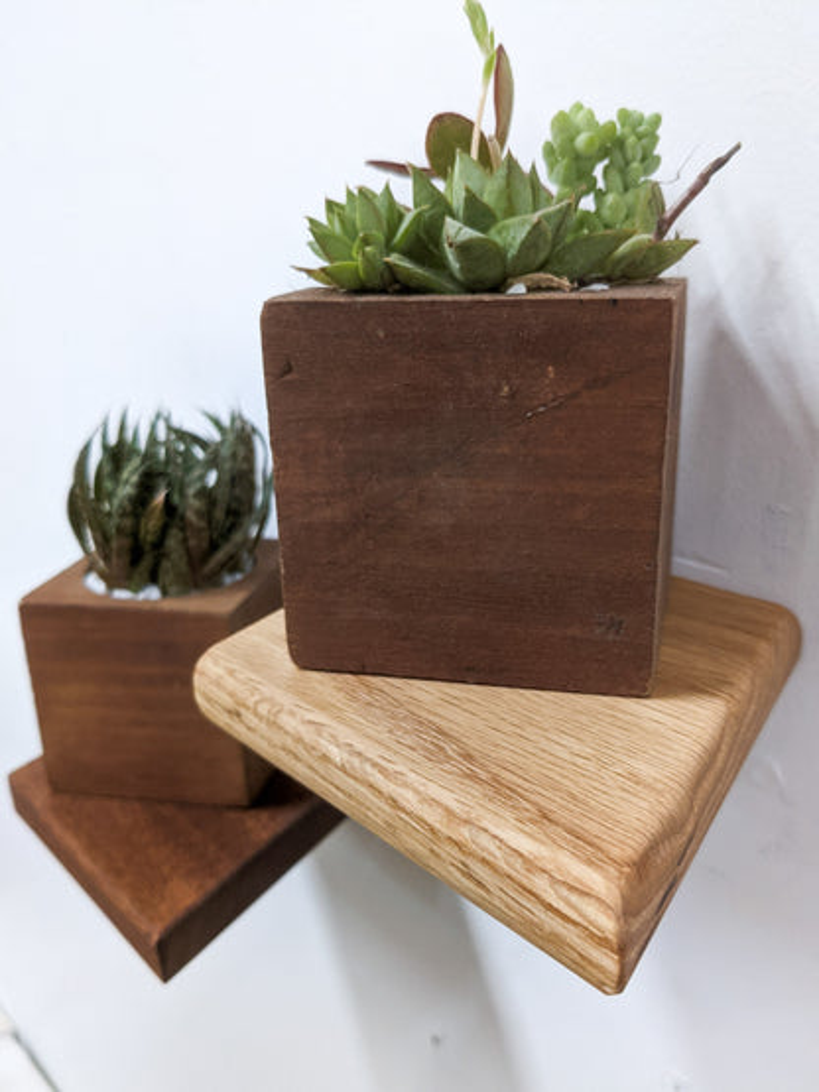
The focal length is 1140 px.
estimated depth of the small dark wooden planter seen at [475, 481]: 25.6 cm
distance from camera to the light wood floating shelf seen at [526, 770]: 24.5 cm
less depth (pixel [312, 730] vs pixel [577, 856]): Pixel [577, 856]
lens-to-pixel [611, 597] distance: 25.7 cm
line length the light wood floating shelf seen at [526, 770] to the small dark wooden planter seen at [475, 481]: 6.5 cm
